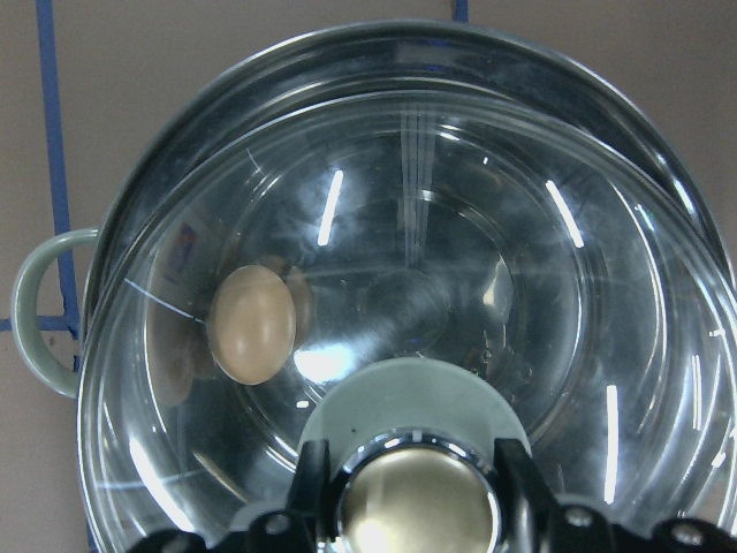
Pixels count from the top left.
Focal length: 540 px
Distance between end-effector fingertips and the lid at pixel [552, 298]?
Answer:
That's about 15.0 centimeters.
